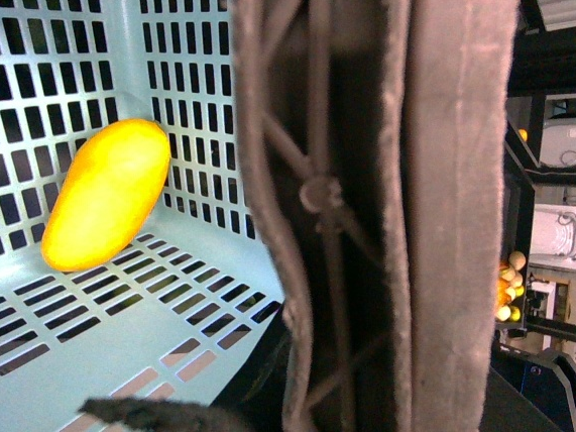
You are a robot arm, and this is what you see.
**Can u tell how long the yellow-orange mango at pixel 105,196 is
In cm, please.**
11.3 centimetres.

